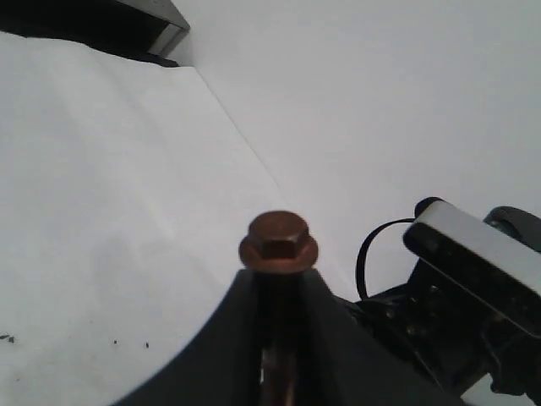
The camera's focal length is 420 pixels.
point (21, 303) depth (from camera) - 12 in
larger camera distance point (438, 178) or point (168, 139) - Point (438, 178)
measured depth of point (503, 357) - 9 in
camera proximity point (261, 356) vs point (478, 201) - Point (261, 356)
